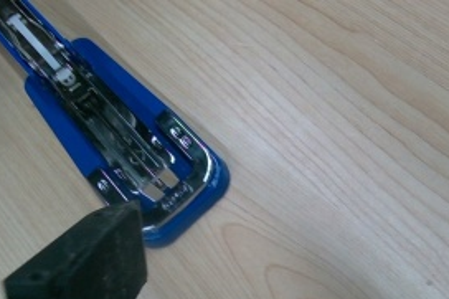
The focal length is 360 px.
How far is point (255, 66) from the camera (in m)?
0.203
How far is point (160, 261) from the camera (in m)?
0.174
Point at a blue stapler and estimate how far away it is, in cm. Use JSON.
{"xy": [146, 161], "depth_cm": 17.3}
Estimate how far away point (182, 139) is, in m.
0.175
